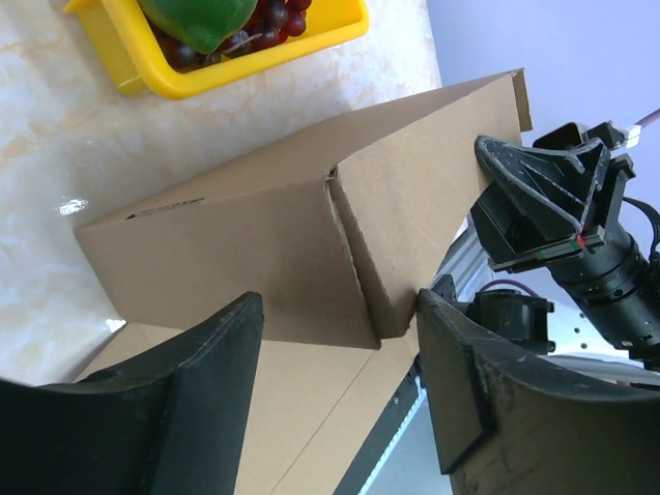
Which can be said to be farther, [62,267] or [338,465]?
[338,465]

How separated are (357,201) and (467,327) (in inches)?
1.87

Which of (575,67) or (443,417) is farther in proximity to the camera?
(575,67)

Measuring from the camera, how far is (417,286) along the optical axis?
144 mm

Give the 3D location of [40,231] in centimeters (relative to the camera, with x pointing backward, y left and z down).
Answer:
(-21.4, 15.3, -0.9)

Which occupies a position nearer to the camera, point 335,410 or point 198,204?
point 198,204

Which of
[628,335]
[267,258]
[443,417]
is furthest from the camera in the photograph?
[628,335]

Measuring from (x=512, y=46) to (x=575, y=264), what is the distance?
0.519 meters

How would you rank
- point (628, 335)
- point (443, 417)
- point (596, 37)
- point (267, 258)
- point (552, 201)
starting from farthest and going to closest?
point (596, 37), point (628, 335), point (552, 201), point (267, 258), point (443, 417)

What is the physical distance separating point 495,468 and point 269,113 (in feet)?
1.089

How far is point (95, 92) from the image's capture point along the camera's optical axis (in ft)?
0.786

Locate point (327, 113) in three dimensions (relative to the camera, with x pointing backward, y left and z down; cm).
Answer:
(-41.9, 0.2, -13.9)

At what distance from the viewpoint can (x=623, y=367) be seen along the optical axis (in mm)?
410

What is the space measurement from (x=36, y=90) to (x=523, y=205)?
0.926 feet

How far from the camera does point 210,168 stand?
301mm

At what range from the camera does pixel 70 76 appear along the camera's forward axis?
22.9 centimetres

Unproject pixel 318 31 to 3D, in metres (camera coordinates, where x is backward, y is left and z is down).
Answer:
(-0.384, 0.011, -0.206)

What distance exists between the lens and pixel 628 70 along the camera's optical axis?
22.87 inches

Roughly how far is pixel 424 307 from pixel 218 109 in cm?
24.7

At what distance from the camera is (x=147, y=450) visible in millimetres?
62

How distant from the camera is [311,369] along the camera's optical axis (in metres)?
0.370

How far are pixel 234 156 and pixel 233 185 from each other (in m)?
0.168

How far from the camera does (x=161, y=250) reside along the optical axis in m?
0.181
